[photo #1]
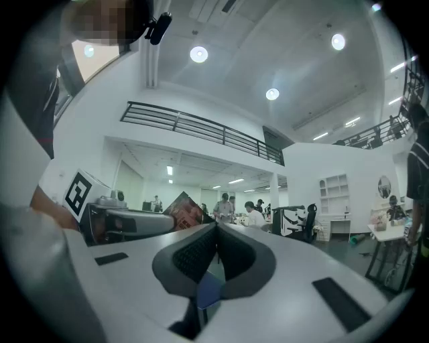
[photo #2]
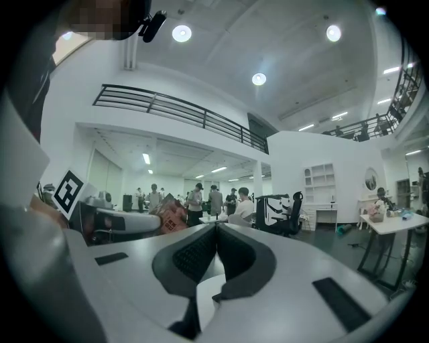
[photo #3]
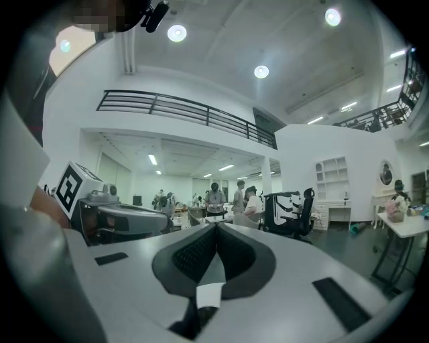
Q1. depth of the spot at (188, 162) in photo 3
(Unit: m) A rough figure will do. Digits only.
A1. 4.7

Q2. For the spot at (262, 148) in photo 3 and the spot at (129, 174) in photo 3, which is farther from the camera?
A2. spot at (129, 174) in photo 3

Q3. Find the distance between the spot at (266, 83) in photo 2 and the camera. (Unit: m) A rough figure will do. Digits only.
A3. 3.7

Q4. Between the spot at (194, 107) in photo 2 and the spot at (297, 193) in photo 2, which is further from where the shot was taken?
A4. spot at (194, 107) in photo 2

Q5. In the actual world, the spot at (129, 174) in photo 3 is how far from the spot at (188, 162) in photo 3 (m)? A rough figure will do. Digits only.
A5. 4.0

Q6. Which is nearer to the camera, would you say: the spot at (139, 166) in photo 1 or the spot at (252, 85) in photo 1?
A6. spot at (252, 85) in photo 1

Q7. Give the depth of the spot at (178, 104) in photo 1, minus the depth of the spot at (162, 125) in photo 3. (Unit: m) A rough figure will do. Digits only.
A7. 0.9

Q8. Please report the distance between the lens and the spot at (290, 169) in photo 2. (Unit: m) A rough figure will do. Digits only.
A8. 3.3

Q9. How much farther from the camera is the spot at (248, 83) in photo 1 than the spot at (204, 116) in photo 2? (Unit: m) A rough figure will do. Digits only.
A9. 0.6

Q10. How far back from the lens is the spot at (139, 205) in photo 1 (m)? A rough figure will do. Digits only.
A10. 5.5

